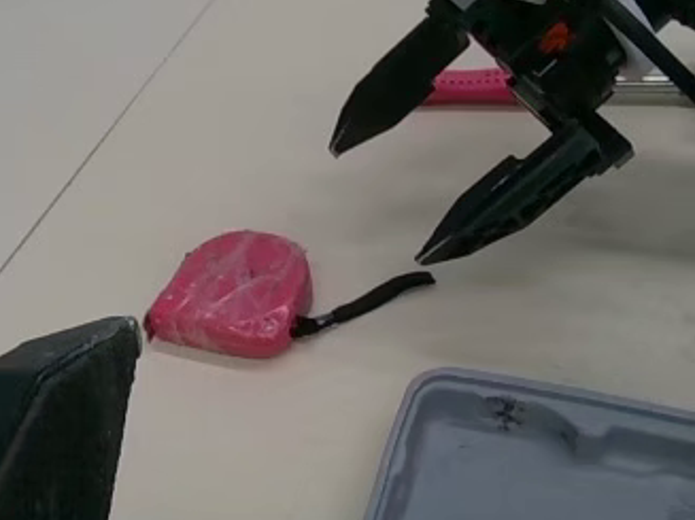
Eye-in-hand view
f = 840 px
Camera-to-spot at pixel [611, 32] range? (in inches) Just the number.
10.9

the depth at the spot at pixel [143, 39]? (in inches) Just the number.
21.2

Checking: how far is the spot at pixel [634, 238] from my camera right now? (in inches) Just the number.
14.2

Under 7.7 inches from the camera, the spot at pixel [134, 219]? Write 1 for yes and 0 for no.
0

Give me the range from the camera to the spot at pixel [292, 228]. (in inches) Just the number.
15.4

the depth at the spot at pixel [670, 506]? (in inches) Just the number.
10.4

